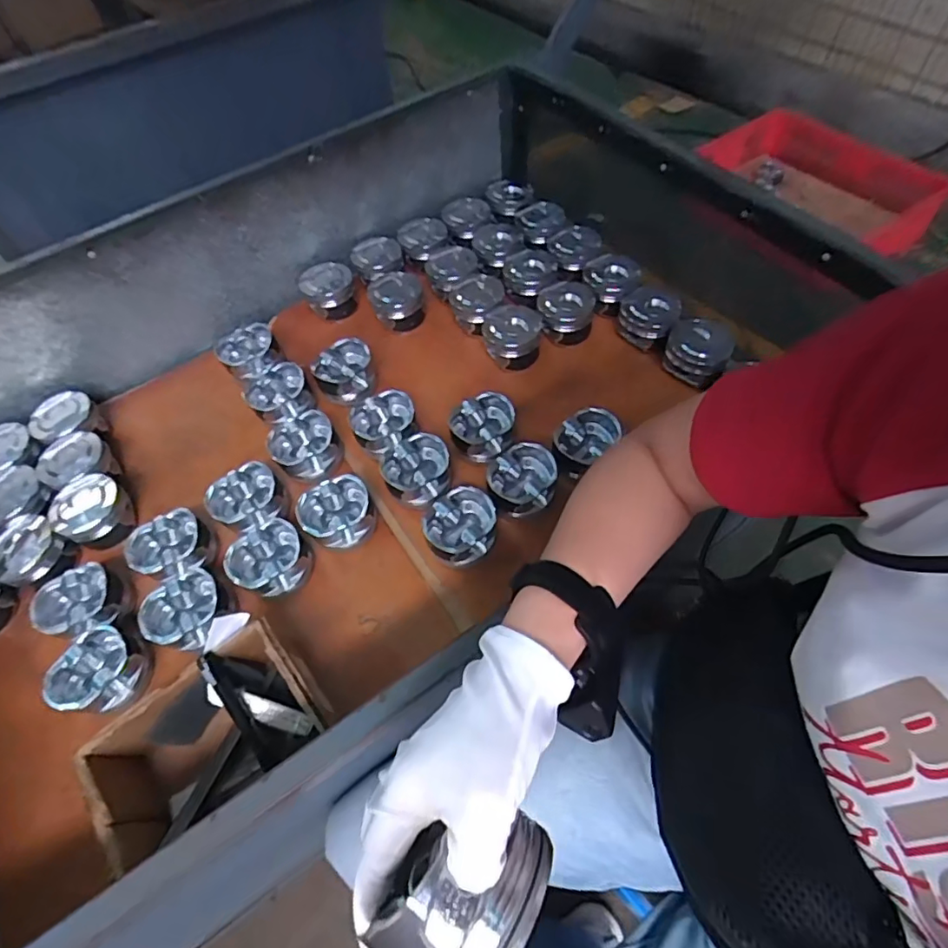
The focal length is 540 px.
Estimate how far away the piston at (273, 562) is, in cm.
64.1
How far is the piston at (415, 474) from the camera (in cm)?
69.0
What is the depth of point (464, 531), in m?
0.615
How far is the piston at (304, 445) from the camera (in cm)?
72.0
